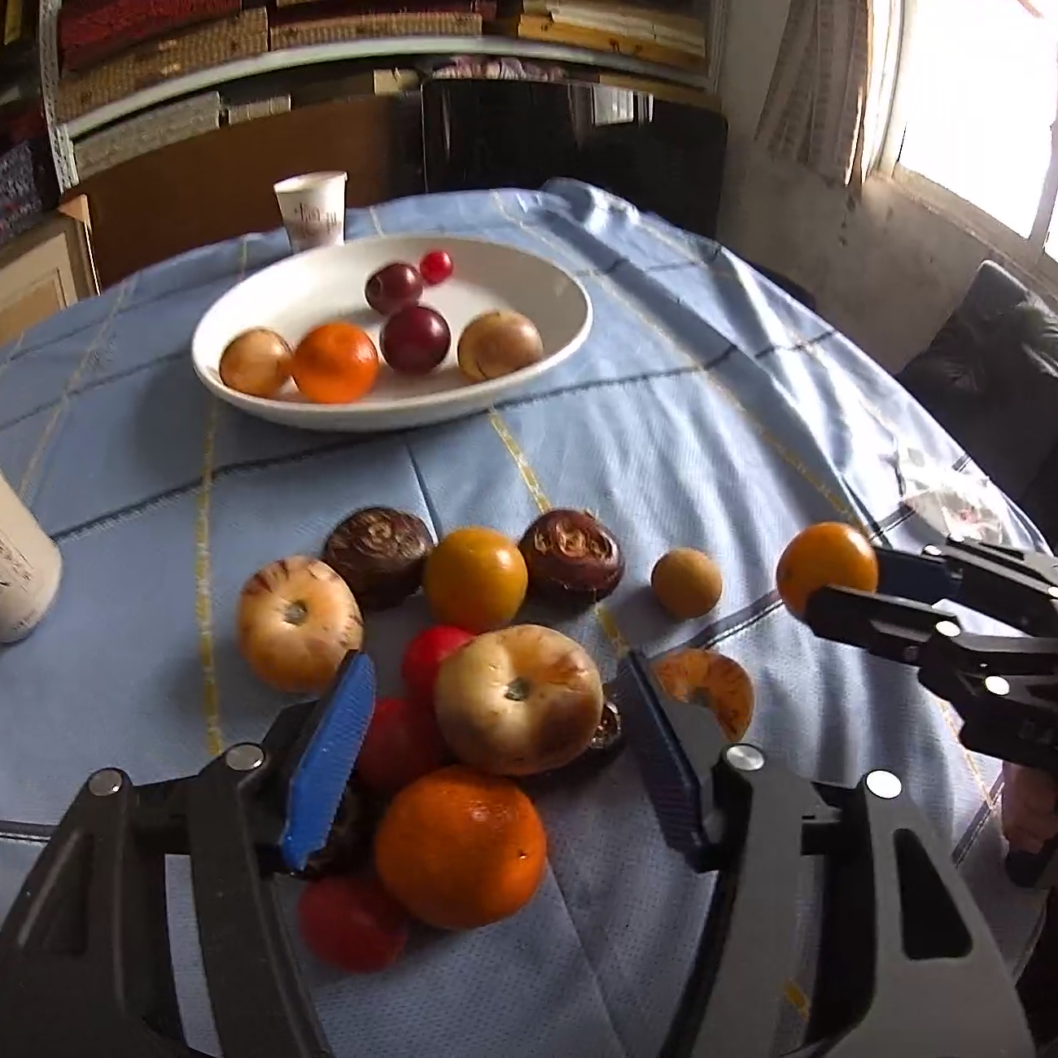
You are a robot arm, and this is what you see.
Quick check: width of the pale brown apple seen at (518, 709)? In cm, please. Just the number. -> 4.5
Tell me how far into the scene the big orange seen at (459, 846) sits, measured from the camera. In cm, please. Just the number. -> 10.4
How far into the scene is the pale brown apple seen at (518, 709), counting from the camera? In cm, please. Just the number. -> 12.1
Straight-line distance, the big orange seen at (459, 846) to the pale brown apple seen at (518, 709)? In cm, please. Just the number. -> 3.8
